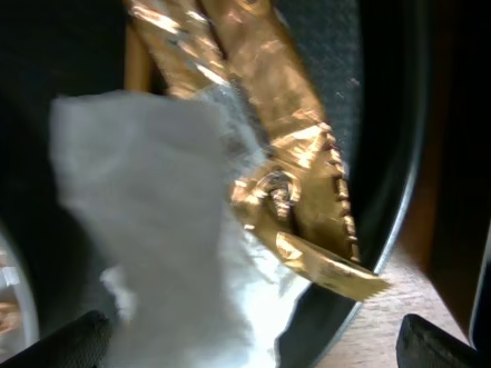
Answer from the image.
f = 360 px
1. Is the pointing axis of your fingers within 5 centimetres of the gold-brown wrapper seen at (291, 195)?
Yes
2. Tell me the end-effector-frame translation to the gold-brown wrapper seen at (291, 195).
Right by 1.3 centimetres, up by 2.3 centimetres, forward by 3.6 centimetres
